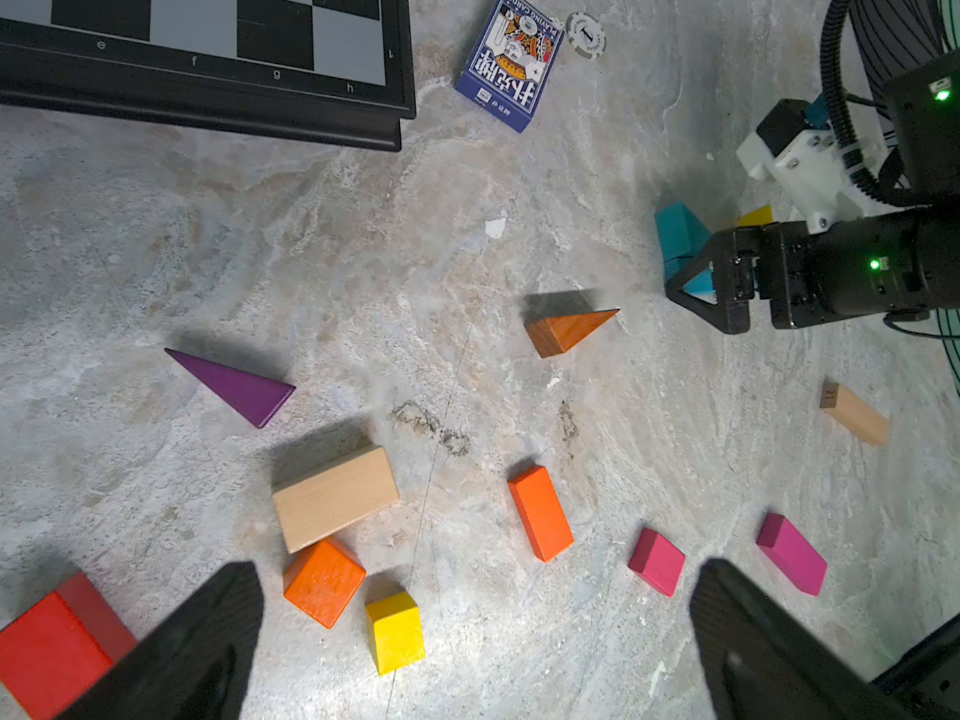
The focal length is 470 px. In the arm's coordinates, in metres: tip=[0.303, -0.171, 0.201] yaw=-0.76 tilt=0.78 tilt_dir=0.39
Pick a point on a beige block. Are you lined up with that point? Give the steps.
Beige block: pixel (335, 497)
Spot straight below the gripper: (356, 491)
Offset right in the picture ~ -0.010 m
Offset up in the picture ~ -0.003 m
Picture right, in the arm's axes = (cos(yaw), sin(yaw)) = (cos(-0.76), sin(-0.76)) = (0.725, -0.689)
Picture up, in the arm's axes = (-sin(yaw), cos(yaw)) = (0.689, 0.725)
Move = offset right * picture right + offset up * picture up = -0.010 * (0.725, -0.689) + (-0.003) * (0.689, 0.725) = (-0.009, 0.005) m
Goal = tip + move = (0.303, -0.171) + (-0.009, 0.005) = (0.294, -0.166) m
Distance to move = sqrt((-0.009)**2 + 0.005**2) = 0.010 m
Lined up (within 0.02 m)? 0.010 < 0.02, so yes
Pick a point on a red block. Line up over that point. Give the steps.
Red block: pixel (57, 646)
Spot straight below the gripper: (356, 491)
Offset right in the picture ~ -0.117 m
Offset up in the picture ~ -0.051 m
Picture right, in the arm's axes = (cos(yaw), sin(yaw)) = (cos(-0.76), sin(-0.76)) = (0.725, -0.689)
Picture up, in the arm's axes = (-sin(yaw), cos(yaw)) = (0.689, 0.725)
Move = offset right * picture right + offset up * picture up = -0.117 * (0.725, -0.689) + (-0.051) * (0.689, 0.725) = (-0.120, 0.044) m
Goal = tip + move = (0.303, -0.171) + (-0.120, 0.044) = (0.183, -0.127) m
Distance to move = sqrt((-0.120)**2 + 0.044**2) = 0.128 m
Lined up before the move (within 0.02 m)? 0.128 >= 0.02, so no
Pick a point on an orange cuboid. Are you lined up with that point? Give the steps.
Orange cuboid: pixel (540, 513)
Spot straight below the gripper: (356, 491)
Offset right in the picture ~ 0.118 m
Offset up in the picture ~ -0.020 m
Picture right, in the arm's axes = (cos(yaw), sin(yaw)) = (cos(-0.76), sin(-0.76)) = (0.725, -0.689)
Picture up, in the arm's axes = (-sin(yaw), cos(yaw)) = (0.689, 0.725)
Move = offset right * picture right + offset up * picture up = 0.118 * (0.725, -0.689) + (-0.020) * (0.689, 0.725) = (0.072, -0.096) m
Goal = tip + move = (0.303, -0.171) + (0.072, -0.096) = (0.375, -0.267) m
Distance to move = sqrt(0.072**2 + (-0.096)**2) = 0.120 m
Lined up (within 0.02 m)? 0.120 >= 0.02, so no
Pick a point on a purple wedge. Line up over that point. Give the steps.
Purple wedge: pixel (236, 386)
Spot straight below the gripper: (356, 491)
Offset right in the picture ~ -0.060 m
Offset up in the picture ~ 0.049 m
Picture right, in the arm's axes = (cos(yaw), sin(yaw)) = (cos(-0.76), sin(-0.76)) = (0.725, -0.689)
Picture up, in the arm's axes = (-sin(yaw), cos(yaw)) = (0.689, 0.725)
Move = offset right * picture right + offset up * picture up = -0.060 * (0.725, -0.689) + 0.049 * (0.689, 0.725) = (-0.010, 0.077) m
Goal = tip + move = (0.303, -0.171) + (-0.010, 0.077) = (0.293, -0.094) m
Distance to move = sqrt((-0.010)**2 + 0.077**2) = 0.078 m
Lined up before the move (within 0.02 m)? 0.078 >= 0.02, so no
